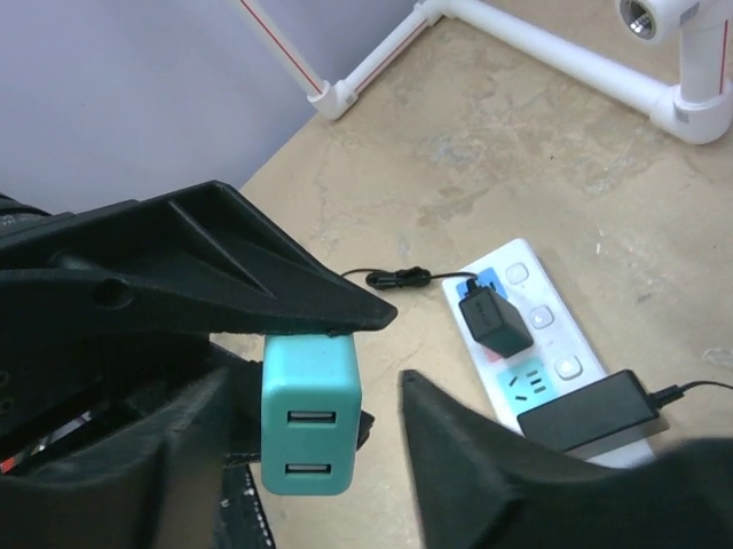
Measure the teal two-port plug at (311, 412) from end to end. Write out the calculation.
Real size ≈ 4.3 cm
Opposite edges: (311, 335), (311, 494)
Size in the image = 494 − 335 = 159 px
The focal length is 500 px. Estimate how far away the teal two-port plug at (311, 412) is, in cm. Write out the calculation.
Depth = focal length × real size ÷ size in the image = 500 × 4.3 ÷ 159 = 13.5 cm
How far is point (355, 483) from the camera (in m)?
0.43
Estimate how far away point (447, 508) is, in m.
0.09
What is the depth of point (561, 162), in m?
0.44
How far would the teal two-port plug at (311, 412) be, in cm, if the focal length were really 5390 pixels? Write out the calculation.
Depth = focal length × real size ÷ size in the image = 5390 × 4.3 ÷ 159 = 145.8 cm
